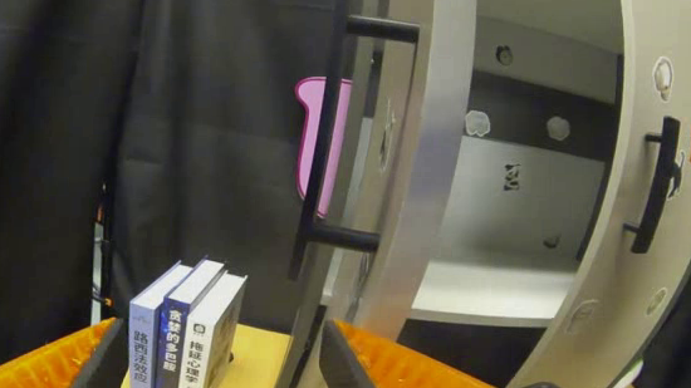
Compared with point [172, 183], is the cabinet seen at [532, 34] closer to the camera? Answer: Yes
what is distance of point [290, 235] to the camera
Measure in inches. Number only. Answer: 29.6
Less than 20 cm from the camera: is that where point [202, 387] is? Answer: No
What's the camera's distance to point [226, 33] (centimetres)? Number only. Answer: 64.2
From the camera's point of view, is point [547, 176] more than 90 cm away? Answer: No
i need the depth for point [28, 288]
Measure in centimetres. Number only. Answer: 43.8
